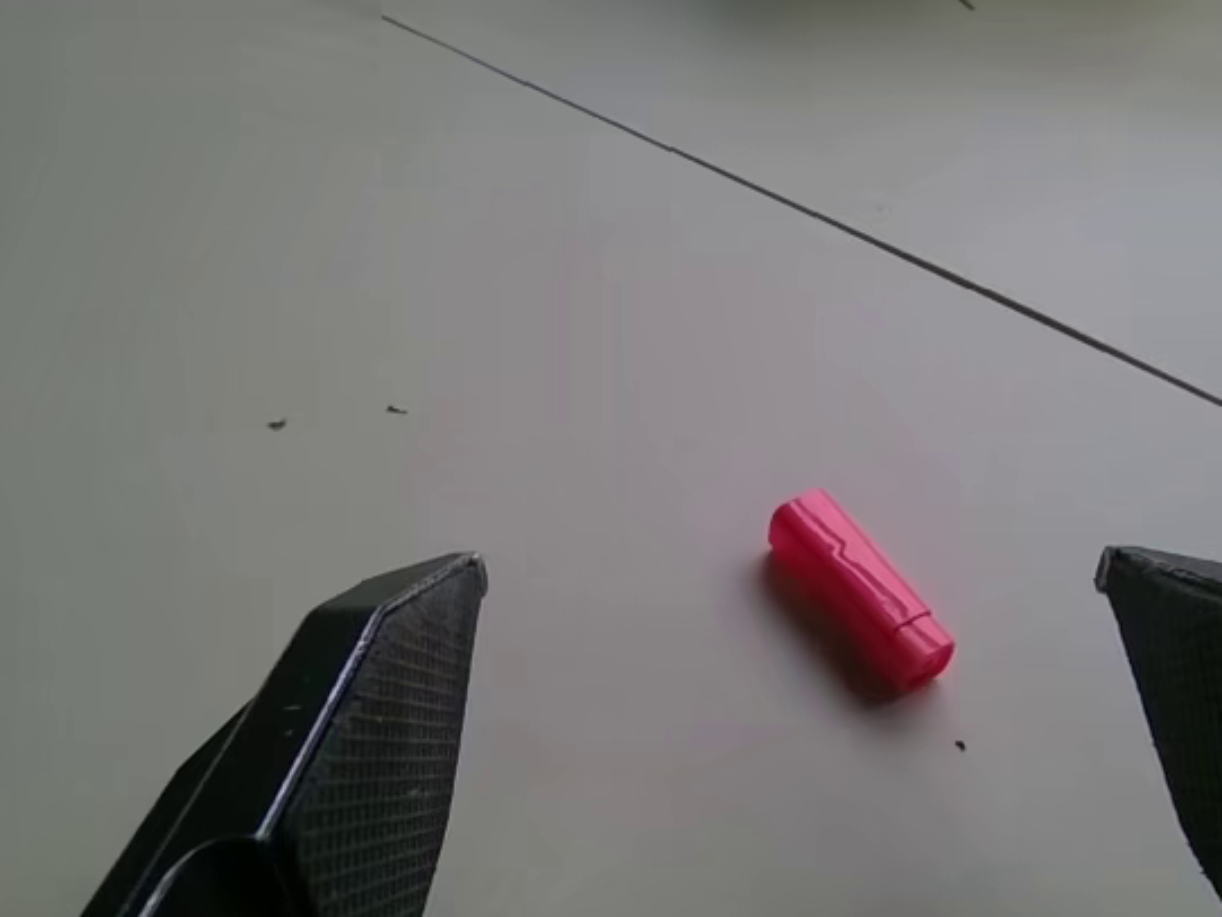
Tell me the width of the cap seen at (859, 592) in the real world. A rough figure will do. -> 0.01 metres
